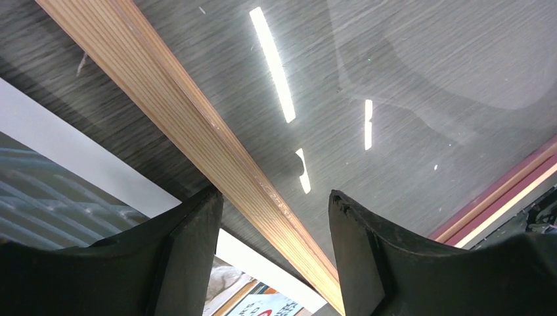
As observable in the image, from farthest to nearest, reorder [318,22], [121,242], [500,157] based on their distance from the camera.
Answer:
[500,157], [318,22], [121,242]

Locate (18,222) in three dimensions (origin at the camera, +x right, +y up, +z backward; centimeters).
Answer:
(-10.7, -2.6, -11.5)

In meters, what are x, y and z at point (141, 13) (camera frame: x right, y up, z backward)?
(-0.049, 0.052, -0.102)

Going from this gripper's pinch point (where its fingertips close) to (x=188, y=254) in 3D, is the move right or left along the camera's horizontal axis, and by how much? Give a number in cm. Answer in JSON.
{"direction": "left", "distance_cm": 2.9}

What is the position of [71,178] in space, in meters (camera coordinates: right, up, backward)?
(-0.085, -0.008, -0.116)

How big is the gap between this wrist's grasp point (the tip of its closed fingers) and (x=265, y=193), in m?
0.007

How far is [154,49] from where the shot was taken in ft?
0.321

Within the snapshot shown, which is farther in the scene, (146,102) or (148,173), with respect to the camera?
(148,173)

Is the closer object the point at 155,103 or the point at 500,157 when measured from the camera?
the point at 155,103

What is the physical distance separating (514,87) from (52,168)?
30.7cm

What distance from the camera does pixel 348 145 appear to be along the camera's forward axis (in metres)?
0.178

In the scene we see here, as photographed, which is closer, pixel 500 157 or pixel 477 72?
pixel 477 72

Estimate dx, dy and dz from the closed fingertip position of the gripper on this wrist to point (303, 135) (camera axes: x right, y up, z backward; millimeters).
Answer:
(17, 31, -10)

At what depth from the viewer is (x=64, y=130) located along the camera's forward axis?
0.348 ft

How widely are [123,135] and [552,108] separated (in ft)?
1.182

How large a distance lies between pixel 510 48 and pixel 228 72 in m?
0.205

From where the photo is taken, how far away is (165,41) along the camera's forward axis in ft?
0.358

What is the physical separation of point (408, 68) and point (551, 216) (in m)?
0.401

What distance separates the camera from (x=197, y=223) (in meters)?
0.111

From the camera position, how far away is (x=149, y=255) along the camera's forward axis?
2.79 inches

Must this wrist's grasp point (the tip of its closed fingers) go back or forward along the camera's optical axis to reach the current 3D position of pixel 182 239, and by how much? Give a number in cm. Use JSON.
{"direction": "back", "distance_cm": 5.6}

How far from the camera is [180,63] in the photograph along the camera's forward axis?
115 millimetres

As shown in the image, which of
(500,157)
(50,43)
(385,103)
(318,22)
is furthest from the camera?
(500,157)

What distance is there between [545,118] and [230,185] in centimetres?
31.6

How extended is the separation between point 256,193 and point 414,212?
6.96 inches

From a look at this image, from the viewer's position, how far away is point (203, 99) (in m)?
0.125

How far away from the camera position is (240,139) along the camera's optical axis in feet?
0.469
